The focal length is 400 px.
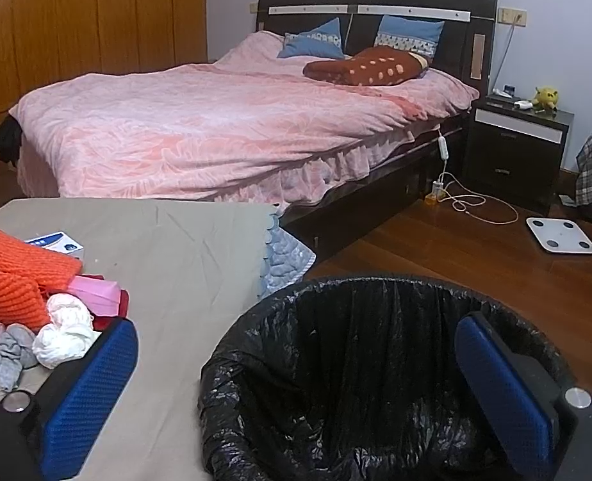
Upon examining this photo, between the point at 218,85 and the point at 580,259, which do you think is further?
the point at 218,85

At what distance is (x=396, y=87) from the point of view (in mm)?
1628

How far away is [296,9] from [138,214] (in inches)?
102.06

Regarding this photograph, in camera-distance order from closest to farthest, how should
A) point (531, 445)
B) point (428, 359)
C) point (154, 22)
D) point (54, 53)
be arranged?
point (531, 445) → point (428, 359) → point (54, 53) → point (154, 22)

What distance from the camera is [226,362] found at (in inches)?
12.65

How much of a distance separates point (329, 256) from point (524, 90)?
148.0 cm

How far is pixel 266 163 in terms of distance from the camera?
103.6 cm

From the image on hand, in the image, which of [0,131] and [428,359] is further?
[0,131]

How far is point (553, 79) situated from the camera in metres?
1.638

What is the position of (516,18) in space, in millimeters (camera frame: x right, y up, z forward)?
(1207, 1173, 1634)

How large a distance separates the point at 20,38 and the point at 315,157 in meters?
2.804

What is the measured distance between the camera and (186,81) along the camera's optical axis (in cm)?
179.0

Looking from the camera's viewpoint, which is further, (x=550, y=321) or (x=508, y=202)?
(x=508, y=202)

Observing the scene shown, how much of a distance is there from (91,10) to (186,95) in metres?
2.181

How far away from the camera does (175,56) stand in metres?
3.389

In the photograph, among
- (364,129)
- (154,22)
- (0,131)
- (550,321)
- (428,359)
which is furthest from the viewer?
(154,22)

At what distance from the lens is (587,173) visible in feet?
4.874

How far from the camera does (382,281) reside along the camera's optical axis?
450 mm

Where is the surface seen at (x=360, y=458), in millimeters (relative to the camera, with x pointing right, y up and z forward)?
(78, -270, 428)

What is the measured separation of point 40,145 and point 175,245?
76.7cm

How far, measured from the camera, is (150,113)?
1128 mm

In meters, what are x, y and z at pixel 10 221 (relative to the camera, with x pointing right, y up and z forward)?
(-0.537, 0.022, 0.599)

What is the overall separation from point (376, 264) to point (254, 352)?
106.5cm
